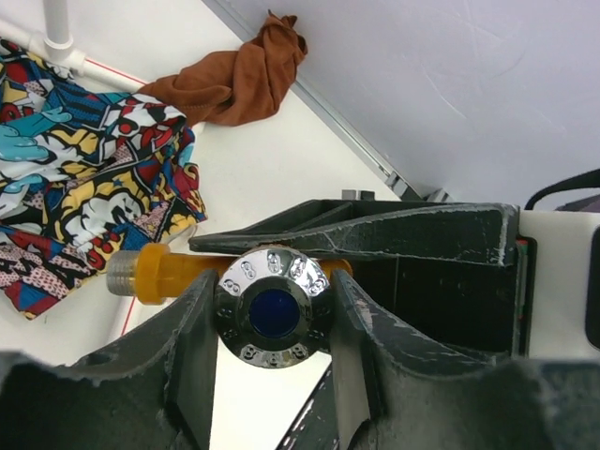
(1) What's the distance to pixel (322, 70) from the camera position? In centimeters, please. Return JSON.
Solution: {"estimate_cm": 73.5}
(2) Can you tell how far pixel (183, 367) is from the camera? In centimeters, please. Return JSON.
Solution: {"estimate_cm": 6.6}
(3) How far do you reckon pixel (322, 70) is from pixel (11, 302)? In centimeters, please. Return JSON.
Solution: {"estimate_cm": 59.6}
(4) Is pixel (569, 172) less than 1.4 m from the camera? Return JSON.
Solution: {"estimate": true}
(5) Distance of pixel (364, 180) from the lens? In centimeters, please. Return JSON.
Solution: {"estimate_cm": 70.0}
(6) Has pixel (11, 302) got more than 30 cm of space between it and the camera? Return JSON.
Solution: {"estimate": true}
